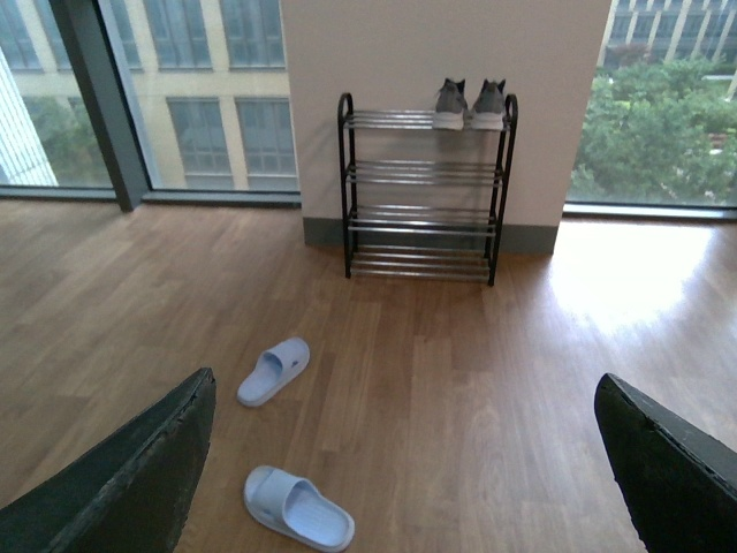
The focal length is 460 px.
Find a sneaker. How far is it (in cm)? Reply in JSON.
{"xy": [451, 106], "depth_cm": 132.8}
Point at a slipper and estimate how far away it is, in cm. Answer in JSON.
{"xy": [285, 501], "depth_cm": 78.5}
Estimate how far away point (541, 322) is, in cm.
130.1
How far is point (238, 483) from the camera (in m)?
0.88
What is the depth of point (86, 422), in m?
1.02
